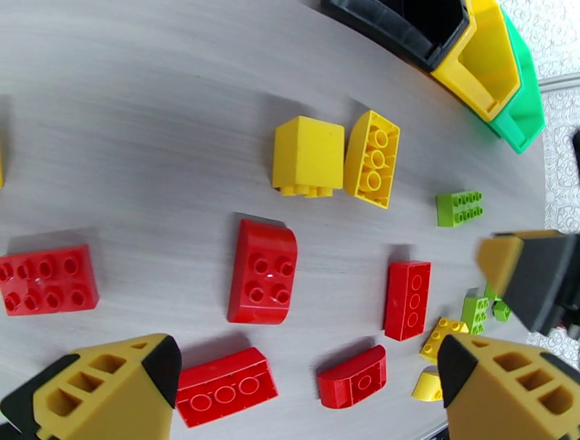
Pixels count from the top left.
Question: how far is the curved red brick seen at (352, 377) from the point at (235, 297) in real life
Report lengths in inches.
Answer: ~4.5 inches

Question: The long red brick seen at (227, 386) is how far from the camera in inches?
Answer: ~6.1 inches

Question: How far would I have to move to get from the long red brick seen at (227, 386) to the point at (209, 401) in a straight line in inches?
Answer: ~0.6 inches

